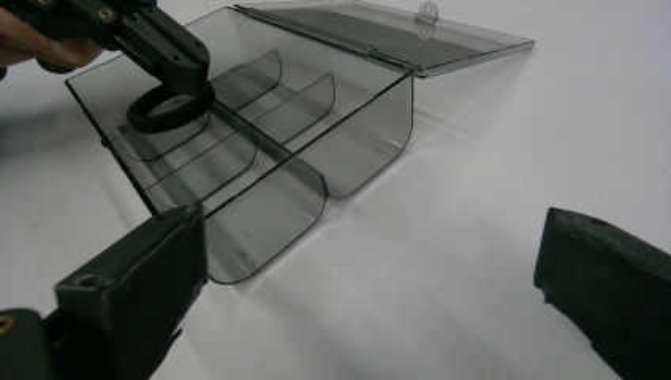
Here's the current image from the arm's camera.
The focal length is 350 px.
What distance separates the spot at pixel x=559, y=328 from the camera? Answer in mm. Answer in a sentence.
The camera is separated from the spot at pixel x=559, y=328 by 116mm.

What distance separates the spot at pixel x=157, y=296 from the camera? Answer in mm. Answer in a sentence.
The camera is separated from the spot at pixel x=157, y=296 by 61mm.

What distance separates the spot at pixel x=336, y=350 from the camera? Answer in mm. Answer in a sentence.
The camera is separated from the spot at pixel x=336, y=350 by 124mm.

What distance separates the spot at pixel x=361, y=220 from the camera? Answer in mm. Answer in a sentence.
The camera is separated from the spot at pixel x=361, y=220 by 160mm.

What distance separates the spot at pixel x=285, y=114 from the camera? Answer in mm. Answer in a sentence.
The camera is separated from the spot at pixel x=285, y=114 by 200mm.

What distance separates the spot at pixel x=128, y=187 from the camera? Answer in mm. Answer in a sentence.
The camera is separated from the spot at pixel x=128, y=187 by 206mm.

